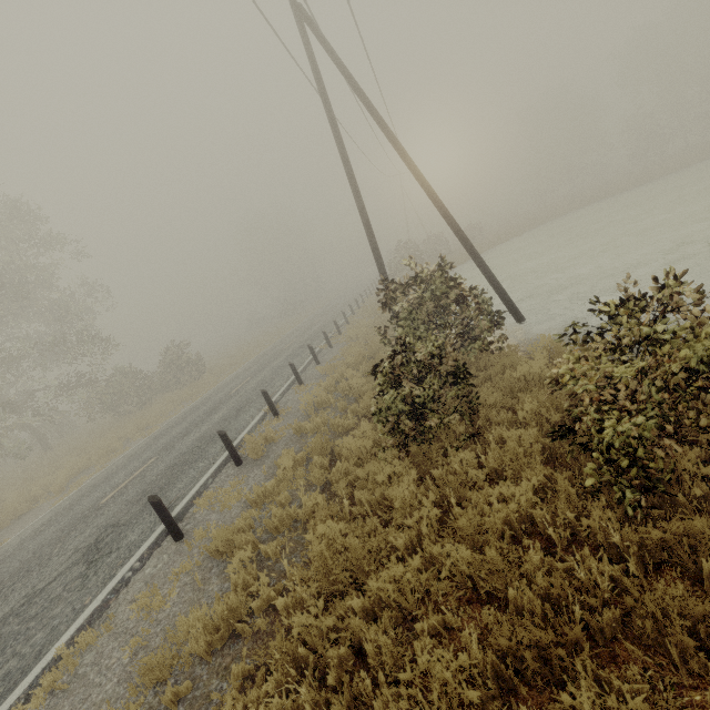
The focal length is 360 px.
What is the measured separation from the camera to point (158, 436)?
1507 centimetres

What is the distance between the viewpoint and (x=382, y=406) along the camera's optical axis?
19.2ft

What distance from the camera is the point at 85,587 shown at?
6.42m

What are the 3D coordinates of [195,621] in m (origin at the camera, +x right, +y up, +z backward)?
(-2.13, -3.58, -4.76)

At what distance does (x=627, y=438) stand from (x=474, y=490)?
205 cm

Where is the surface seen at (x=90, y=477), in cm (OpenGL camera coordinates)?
(-1066, -494, -1430)

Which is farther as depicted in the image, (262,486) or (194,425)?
(194,425)

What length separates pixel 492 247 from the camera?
1303 inches

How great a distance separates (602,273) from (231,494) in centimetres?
1437

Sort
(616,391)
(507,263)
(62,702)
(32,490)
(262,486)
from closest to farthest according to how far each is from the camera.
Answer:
(616,391) → (62,702) → (262,486) → (32,490) → (507,263)

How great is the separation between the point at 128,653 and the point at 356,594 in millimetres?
3334

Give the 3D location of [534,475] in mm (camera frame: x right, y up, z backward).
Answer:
(2299, -1544, -4555)

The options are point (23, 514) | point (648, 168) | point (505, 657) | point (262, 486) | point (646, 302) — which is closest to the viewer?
point (505, 657)

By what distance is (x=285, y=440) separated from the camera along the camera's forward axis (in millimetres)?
9531

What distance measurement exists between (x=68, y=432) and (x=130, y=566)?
28.3 metres

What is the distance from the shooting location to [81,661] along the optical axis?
501cm

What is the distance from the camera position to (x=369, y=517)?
5684 millimetres

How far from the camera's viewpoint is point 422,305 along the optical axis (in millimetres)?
8461

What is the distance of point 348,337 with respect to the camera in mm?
18562

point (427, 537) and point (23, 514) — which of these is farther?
point (23, 514)

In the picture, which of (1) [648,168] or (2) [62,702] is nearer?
(2) [62,702]

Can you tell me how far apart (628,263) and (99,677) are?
57.6ft

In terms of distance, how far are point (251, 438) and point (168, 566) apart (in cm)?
325
